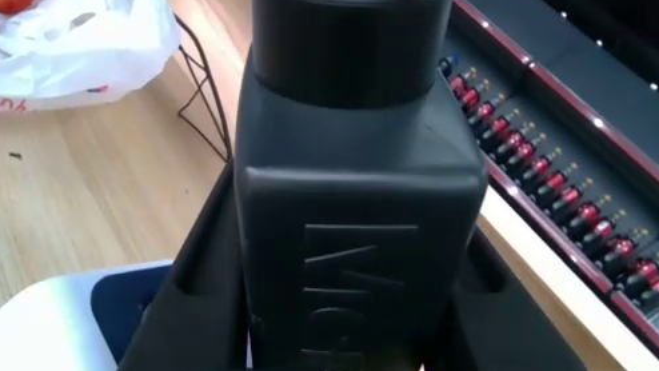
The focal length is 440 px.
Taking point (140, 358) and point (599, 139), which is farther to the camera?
point (599, 139)

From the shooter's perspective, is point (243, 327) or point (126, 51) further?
point (126, 51)

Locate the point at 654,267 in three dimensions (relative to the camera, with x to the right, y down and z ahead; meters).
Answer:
(1.118, 0.283, 1.637)

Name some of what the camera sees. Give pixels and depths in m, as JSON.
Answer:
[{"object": "bottle", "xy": [356, 207], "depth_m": 0.058}, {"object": "scanner", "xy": [16, 347], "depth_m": 0.113}]

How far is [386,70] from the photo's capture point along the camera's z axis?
0.209 ft

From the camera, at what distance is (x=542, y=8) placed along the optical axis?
2009 millimetres

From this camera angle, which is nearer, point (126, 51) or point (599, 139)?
point (126, 51)

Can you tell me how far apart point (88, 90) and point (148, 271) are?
0.132 metres

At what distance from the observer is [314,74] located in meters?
0.064

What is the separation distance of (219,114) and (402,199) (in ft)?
1.703

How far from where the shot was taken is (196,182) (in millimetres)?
387

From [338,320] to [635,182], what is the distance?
2.003m

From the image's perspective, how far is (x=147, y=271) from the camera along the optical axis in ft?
0.472

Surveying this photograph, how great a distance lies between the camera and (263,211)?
0.058 metres

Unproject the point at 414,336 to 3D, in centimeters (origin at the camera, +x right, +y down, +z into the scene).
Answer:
(1.5, 2.7, 8.0)

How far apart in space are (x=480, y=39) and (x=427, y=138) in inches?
82.52

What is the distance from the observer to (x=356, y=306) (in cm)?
7.3

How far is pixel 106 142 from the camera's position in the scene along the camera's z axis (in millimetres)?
310
